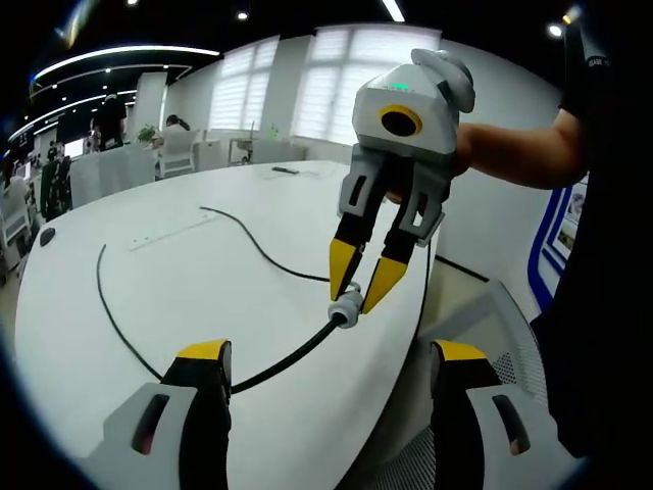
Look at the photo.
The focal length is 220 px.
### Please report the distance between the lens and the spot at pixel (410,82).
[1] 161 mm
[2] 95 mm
2

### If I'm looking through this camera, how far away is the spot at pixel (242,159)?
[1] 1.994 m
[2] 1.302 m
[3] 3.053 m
3

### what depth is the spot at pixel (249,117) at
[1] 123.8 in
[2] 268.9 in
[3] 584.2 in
1

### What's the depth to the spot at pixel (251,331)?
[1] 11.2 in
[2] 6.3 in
1

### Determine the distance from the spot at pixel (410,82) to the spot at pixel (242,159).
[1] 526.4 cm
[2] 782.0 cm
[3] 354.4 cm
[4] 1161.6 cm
3

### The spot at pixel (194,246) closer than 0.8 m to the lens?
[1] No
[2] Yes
2

